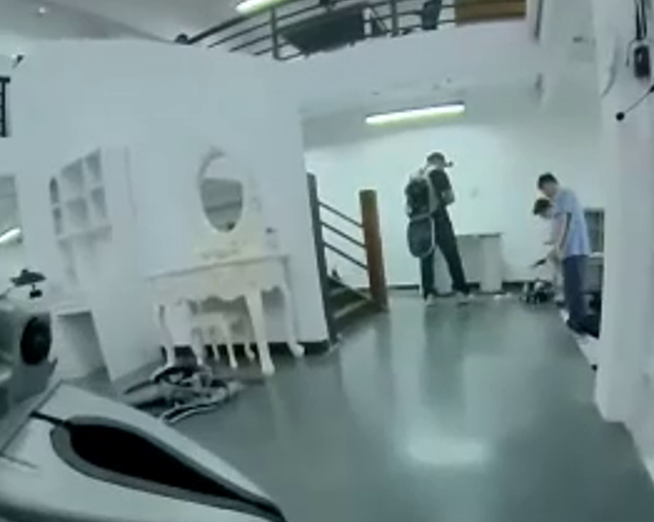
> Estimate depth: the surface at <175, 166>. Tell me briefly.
Somewhere near 3.16 m.
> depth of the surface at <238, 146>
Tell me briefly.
2.96 m.
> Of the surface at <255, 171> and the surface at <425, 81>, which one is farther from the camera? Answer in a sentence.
The surface at <425, 81> lies farther out.
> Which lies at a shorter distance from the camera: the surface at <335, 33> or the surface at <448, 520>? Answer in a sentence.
The closer one is the surface at <448, 520>.
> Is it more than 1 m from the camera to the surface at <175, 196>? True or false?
True
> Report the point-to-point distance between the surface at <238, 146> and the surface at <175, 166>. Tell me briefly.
Close to 0.59 m.
